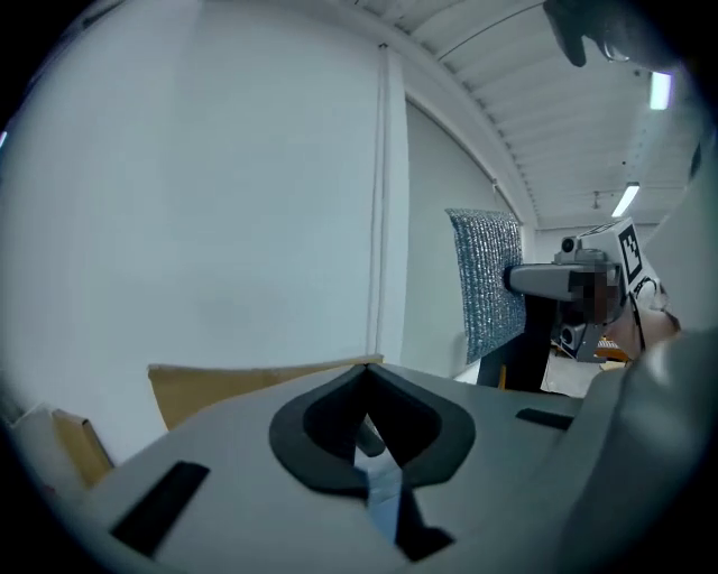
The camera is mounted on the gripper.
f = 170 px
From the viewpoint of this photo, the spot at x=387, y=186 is 20.3 inches away.
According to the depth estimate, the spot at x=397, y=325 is 21.2 inches from the camera.
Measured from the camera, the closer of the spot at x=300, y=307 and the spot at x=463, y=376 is the spot at x=300, y=307.
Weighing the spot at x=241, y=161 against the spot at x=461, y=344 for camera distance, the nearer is the spot at x=241, y=161.
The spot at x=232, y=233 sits 12.6 inches from the camera.
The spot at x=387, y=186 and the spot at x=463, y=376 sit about 57.8 inches from each other.
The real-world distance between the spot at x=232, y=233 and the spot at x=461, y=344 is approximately 59.2 inches.
